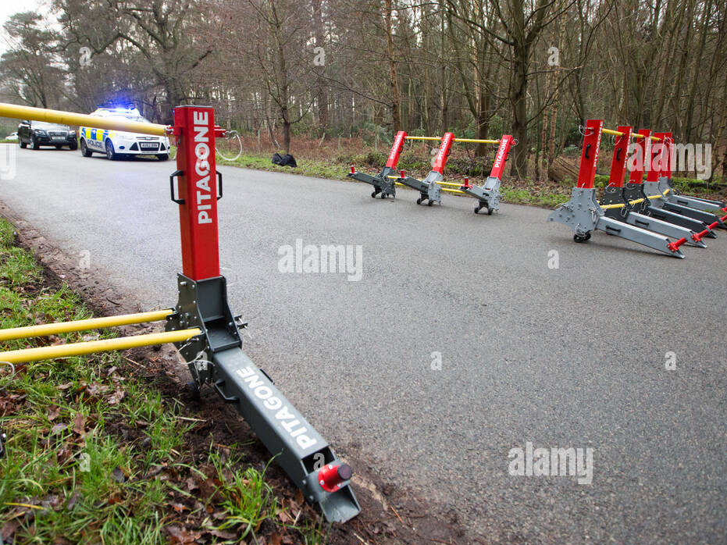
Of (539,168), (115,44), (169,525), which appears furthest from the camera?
(115,44)

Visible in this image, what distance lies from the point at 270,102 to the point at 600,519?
24.2 meters

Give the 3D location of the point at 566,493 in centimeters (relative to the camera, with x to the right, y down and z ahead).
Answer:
(93, 103, 235)

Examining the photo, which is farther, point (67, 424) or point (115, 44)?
point (115, 44)

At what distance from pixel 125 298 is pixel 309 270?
196cm

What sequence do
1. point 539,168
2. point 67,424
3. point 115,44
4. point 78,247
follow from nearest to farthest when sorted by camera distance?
point 67,424 → point 78,247 → point 539,168 → point 115,44

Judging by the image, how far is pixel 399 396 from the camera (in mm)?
3087

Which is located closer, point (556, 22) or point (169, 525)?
point (169, 525)

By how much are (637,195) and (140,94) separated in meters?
29.9

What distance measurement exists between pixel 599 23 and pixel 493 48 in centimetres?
261

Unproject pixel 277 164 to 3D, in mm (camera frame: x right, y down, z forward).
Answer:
(-2913, -3576, 16503)

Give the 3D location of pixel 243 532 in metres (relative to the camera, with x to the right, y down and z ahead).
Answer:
(-0.49, 1.05, 1.91)

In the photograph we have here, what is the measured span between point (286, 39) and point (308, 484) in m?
19.4

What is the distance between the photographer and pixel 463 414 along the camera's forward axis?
293 cm

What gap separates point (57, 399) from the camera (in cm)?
259

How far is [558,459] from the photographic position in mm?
2580

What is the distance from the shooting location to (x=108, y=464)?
2.13 m

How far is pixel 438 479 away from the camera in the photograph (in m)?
2.40

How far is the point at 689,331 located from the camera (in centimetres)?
426

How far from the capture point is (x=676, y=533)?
2.13 meters

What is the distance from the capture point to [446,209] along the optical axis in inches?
381

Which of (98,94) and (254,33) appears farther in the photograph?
(98,94)

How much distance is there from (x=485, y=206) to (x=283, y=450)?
788 centimetres
